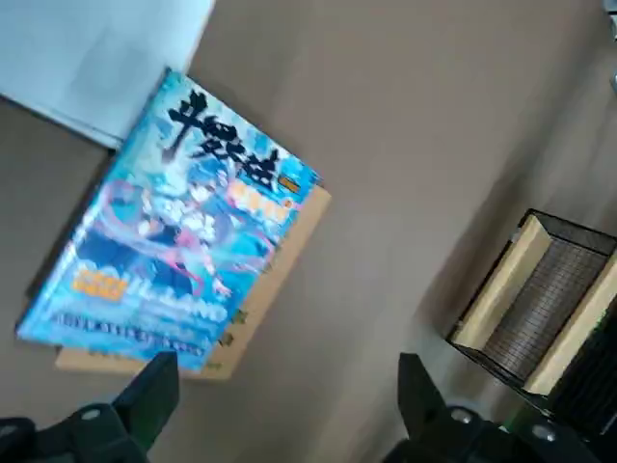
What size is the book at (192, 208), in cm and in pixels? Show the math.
Real size ≈ 21.5 cm
Opposite edges: (106, 353), (245, 121)
Size in pixels = √((245 − 106)² + (353 − 121)²) = 270 px
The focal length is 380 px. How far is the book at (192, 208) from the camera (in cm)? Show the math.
Distance = focal length × real size / size in pixels = 380 × 21.5 / 270 = 30.3 cm
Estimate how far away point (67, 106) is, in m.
0.245
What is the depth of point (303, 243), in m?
0.392
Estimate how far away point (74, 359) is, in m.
0.306
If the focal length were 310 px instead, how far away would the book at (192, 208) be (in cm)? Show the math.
Distance = focal length × real size / size in pixels = 310 × 21.5 / 270 = 24.7 cm
